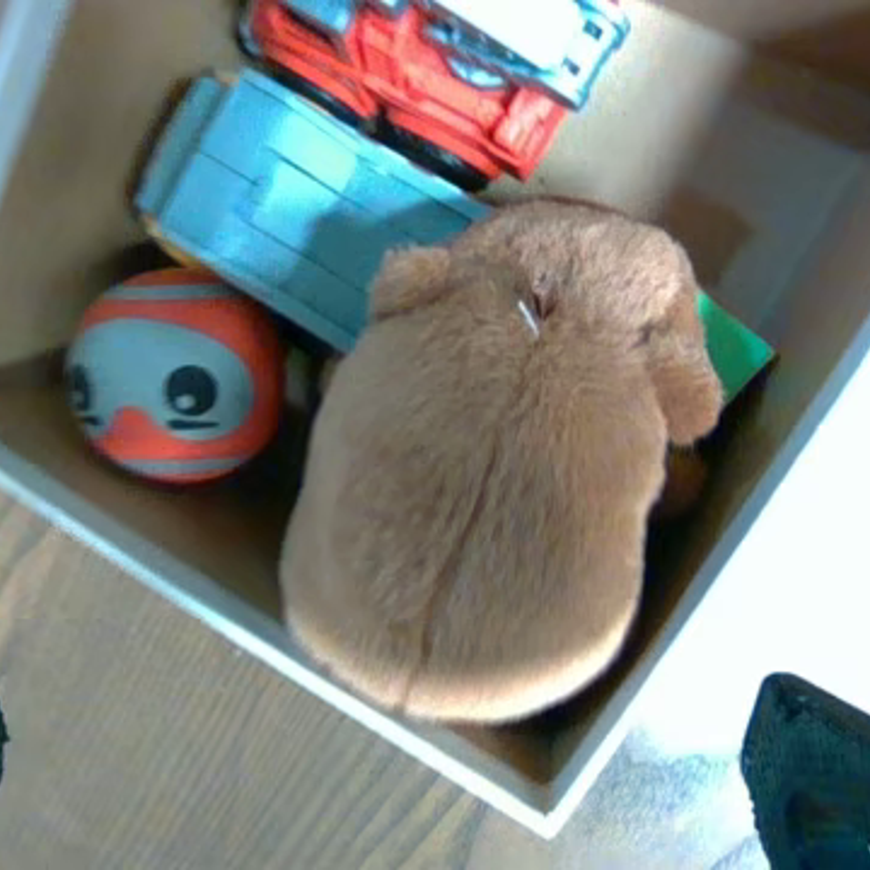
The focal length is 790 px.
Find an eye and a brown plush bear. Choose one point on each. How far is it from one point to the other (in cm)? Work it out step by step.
Eye: at (192, 385), depth ≈ 19.8 cm
Brown plush bear: at (525, 383), depth ≈ 13.3 cm
Offset across the image ≈ 7.0 cm
Depth offset = 19.8 − 13.3 = 6.5 cm
Straight-line distance = √(offset across the image² + depth offset²) = √(7.0² + 6.5²) = 9.6 cm
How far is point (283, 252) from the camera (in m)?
0.189
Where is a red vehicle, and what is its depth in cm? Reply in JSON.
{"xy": [399, 64], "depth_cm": 18.0}
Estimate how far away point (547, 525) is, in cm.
13.4
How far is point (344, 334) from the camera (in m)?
0.187
